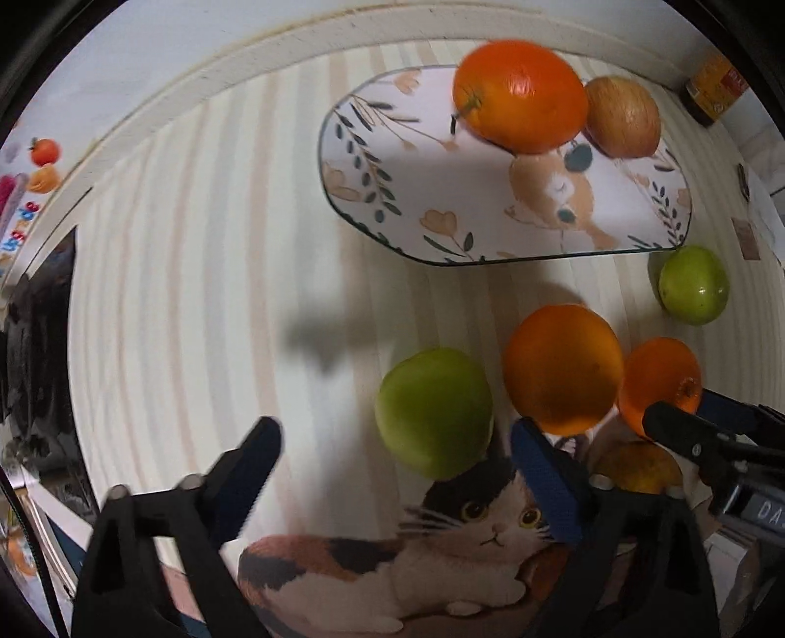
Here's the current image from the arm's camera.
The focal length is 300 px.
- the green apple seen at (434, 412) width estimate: 5.2 centimetres
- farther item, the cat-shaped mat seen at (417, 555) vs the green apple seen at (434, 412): The cat-shaped mat
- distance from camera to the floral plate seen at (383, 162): 16.0 centimetres
